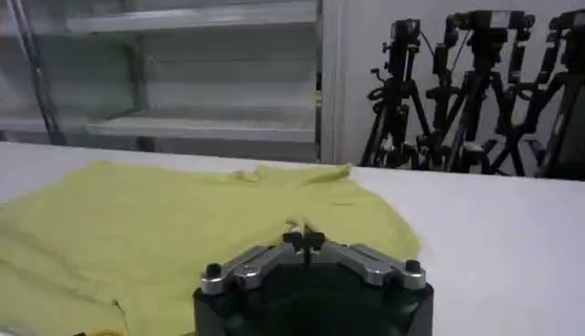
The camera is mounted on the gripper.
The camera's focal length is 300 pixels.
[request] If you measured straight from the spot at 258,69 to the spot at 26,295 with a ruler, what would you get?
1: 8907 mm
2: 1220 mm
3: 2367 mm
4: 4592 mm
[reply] 2: 1220 mm
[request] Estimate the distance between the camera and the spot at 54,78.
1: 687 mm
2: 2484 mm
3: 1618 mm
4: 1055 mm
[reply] 4: 1055 mm
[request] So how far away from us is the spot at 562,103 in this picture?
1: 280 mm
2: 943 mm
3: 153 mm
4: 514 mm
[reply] 2: 943 mm
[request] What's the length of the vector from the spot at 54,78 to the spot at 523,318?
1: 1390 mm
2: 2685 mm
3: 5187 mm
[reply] 1: 1390 mm
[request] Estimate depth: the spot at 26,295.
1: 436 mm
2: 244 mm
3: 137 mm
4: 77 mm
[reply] 2: 244 mm
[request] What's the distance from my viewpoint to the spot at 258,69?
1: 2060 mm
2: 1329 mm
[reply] 2: 1329 mm
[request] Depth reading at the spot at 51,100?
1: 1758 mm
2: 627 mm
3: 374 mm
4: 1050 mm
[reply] 4: 1050 mm
